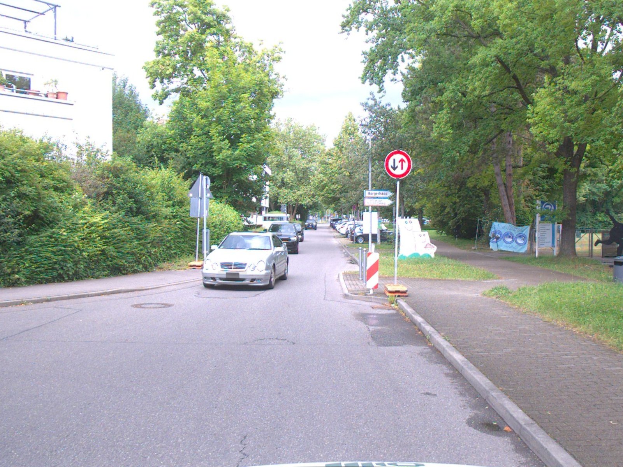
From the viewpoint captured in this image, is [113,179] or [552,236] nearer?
[113,179]

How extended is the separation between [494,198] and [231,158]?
19821mm

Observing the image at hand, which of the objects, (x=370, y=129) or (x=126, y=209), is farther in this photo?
(x=370, y=129)

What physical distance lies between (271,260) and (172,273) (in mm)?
4520

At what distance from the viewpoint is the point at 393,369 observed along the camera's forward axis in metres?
6.83

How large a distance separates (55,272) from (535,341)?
11458 millimetres

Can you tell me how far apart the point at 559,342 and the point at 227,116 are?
95.9ft

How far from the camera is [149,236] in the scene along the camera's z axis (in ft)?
62.6

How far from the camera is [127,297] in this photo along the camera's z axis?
13234mm

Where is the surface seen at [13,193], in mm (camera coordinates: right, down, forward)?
(-6312, -806, 13676)

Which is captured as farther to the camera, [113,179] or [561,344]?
[113,179]

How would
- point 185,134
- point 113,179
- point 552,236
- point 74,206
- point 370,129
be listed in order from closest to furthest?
point 74,206, point 113,179, point 370,129, point 552,236, point 185,134

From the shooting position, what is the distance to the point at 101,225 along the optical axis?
54.2ft

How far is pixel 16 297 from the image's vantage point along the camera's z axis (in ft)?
39.5

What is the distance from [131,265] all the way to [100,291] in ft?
15.4

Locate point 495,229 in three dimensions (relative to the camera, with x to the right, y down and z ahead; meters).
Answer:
(12.29, -0.23, 41.58)

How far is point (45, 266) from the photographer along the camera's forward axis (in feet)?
48.1

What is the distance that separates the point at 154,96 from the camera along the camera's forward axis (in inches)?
1581

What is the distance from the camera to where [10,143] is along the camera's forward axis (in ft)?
47.1

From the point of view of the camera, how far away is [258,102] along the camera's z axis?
1545 inches

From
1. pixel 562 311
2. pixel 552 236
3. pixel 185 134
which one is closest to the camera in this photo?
pixel 562 311

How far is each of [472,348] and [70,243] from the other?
35.6 ft

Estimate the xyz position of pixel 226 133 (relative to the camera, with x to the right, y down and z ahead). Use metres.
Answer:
(-4.75, -5.33, 35.45)
